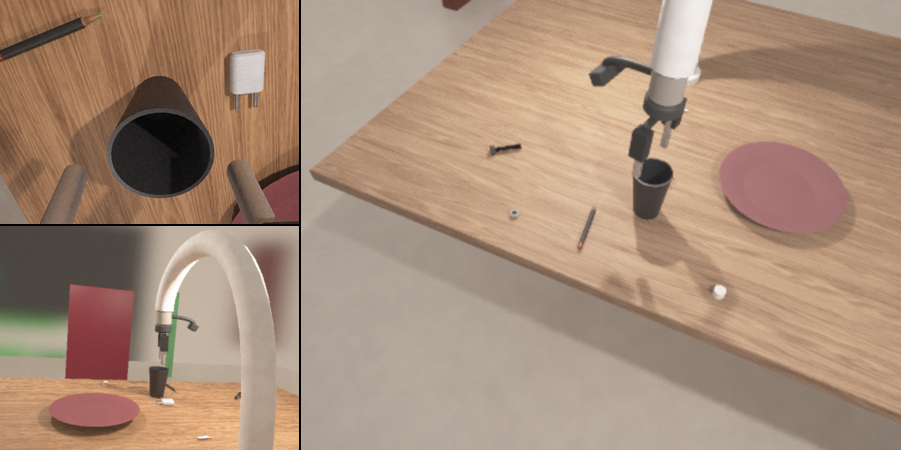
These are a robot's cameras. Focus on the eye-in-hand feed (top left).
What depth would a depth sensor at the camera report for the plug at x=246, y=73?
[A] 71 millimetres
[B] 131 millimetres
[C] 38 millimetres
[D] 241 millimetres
[D]
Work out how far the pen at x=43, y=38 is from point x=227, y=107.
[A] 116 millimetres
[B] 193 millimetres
[B]
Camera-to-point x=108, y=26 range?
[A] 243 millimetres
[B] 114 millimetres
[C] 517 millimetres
[A]
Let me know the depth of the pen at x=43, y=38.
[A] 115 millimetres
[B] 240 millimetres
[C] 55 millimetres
[B]
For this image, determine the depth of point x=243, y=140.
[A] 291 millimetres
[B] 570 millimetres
[A]
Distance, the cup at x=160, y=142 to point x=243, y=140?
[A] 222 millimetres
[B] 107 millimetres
[B]
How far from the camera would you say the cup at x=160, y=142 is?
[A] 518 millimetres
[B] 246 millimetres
[B]
